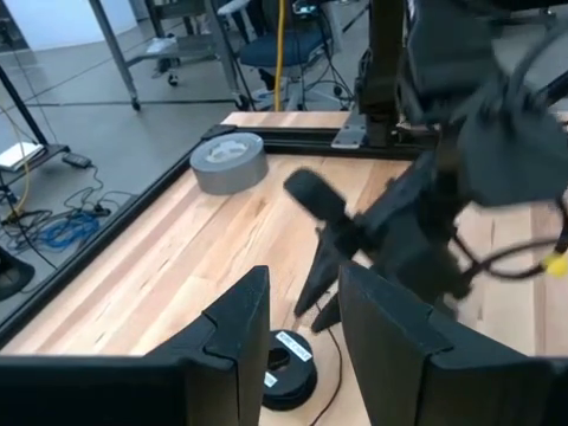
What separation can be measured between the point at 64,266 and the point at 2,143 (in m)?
3.087

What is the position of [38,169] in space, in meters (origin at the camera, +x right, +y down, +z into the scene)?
(-1.872, -0.329, 2.821)

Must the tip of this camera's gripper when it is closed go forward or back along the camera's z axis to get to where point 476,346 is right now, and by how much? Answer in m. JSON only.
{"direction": "back", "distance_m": 0.047}

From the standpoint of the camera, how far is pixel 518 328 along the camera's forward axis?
1.305 feet

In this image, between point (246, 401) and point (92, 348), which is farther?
point (92, 348)

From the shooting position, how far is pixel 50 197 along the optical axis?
245.5 centimetres

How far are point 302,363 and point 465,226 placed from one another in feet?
1.008

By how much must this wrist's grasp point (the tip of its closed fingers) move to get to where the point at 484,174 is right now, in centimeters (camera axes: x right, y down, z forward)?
(11.2, -4.2, 11.8)

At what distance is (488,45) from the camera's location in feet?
0.979

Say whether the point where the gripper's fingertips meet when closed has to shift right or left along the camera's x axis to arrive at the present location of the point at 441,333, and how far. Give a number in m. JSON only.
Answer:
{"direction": "right", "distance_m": 0.022}

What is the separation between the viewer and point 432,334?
6.6cm

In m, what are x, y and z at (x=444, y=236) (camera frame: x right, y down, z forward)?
(0.123, 0.018, 0.299)

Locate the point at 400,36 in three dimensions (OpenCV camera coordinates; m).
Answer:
(0.154, -0.235, 0.516)

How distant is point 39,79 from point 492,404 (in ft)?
18.421

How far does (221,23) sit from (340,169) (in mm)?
2465

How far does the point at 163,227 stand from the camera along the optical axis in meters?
0.650

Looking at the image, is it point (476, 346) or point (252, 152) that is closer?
point (476, 346)

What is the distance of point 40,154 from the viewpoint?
2661 mm

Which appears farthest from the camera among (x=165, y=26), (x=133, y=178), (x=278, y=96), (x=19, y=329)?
(x=165, y=26)

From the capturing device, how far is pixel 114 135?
3.076 m

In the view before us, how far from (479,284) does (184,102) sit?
330.7cm

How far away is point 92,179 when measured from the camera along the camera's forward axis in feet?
8.338

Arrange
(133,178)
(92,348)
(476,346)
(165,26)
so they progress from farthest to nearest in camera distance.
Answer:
(165,26)
(133,178)
(92,348)
(476,346)

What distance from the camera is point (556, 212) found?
0.518 meters

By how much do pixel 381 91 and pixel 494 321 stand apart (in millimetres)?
354

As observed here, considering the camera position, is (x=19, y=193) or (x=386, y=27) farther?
(x=19, y=193)

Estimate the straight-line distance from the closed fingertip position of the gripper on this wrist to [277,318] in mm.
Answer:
367
